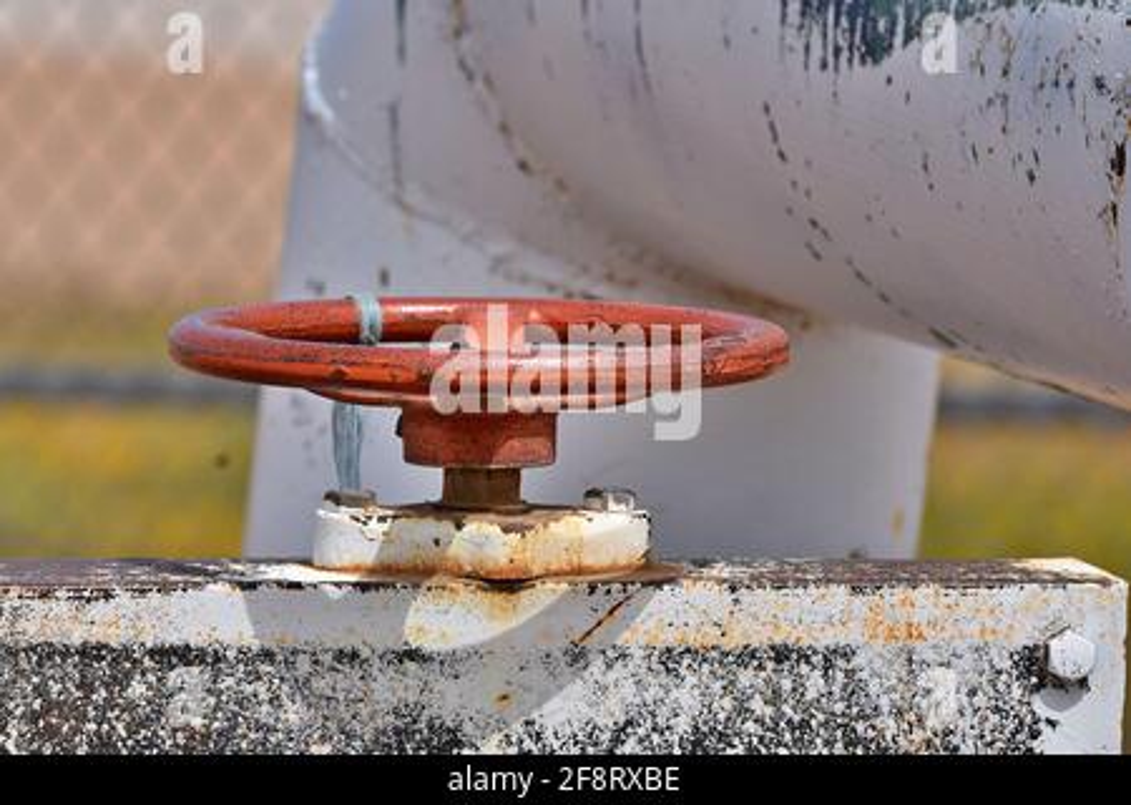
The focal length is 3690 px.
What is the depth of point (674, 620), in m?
1.538
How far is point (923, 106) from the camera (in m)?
1.498
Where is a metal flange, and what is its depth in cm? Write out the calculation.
Position in the image: (481, 542)
Opposite edges: (315, 539), (647, 542)
Apparent span = √((647 − 315)² + (542 − 539)²) = 332 px
Actual span ≈ 13.7 cm
Depth = focal length × actual span / apparent span = 3690 × 13.7 / 332 = 152.3 cm
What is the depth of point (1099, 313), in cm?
146.6
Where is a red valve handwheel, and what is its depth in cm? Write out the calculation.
Position in the image: (415, 363)
Opposite edges: (174, 358), (782, 363)
Apparent span = √((782 − 174)² + (363 − 358)²) = 608 px
Actual span ≈ 24.6 cm
Depth = focal length × actual span / apparent span = 3690 × 24.6 / 608 = 149.3 cm
